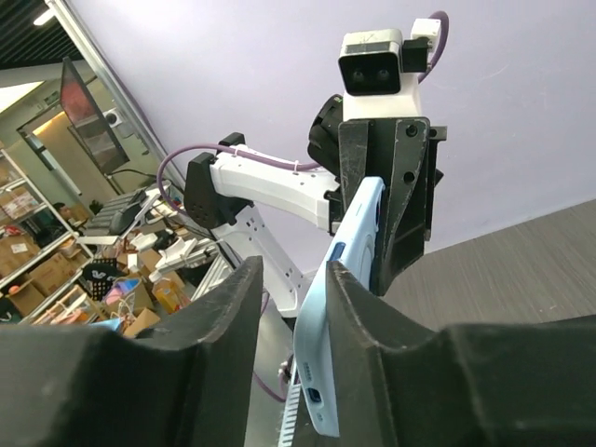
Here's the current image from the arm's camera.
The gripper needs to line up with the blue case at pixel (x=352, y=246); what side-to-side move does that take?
Right: 2.9 cm.
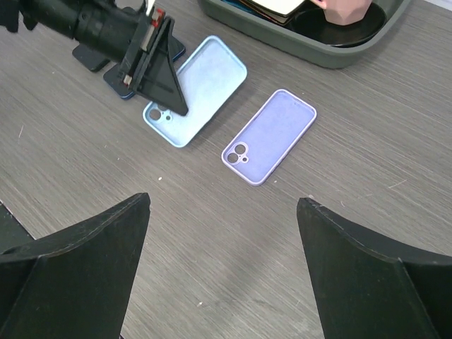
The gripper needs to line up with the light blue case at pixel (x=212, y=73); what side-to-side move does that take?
Left: 1.9 cm.
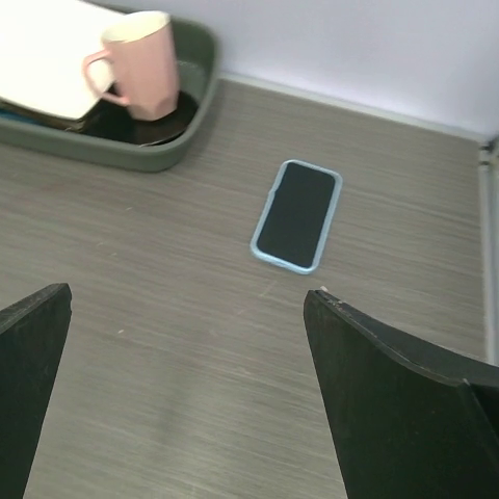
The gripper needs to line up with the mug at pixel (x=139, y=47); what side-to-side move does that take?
Left: 5.8 cm.
